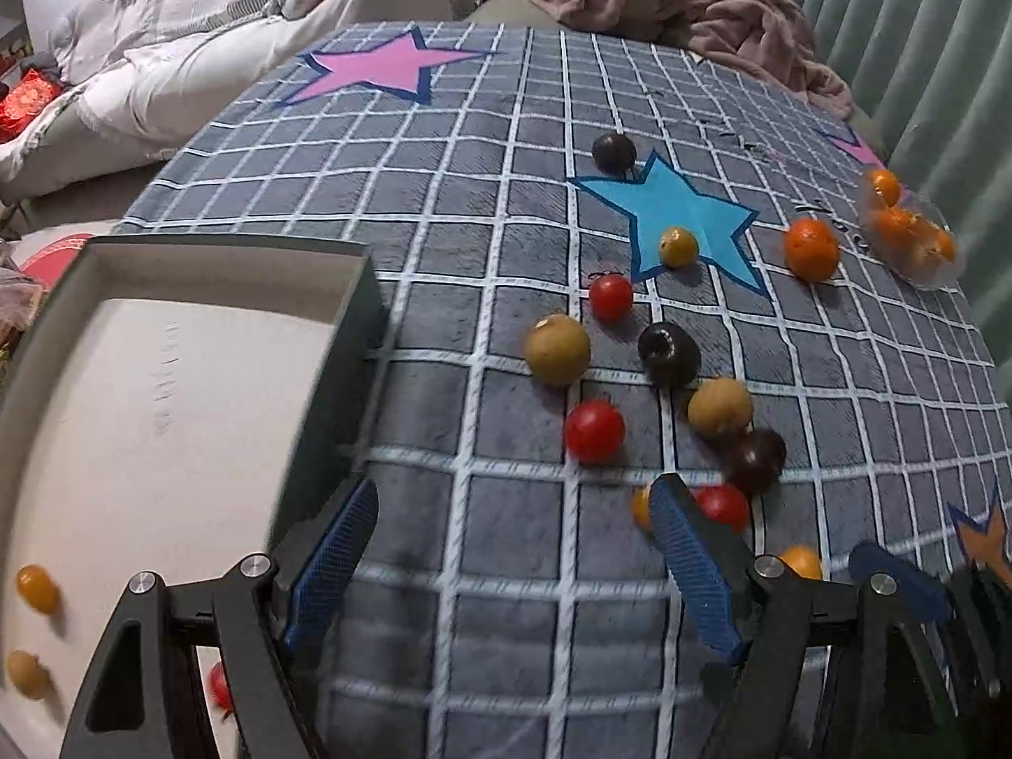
Measure the width of the small red tomato at pixel <591, 433> from the image. (Unit: centimeters) Just the number.
Answer:
2.2
What's the range from the camera to the white tray, in centimeters? Just the number.
Answer:
15.1
Q: distance between the small red tomato at pixel <591, 433> and the white tray at pixel <168, 386>, in centimeters? Just the number.
Answer:
18.6
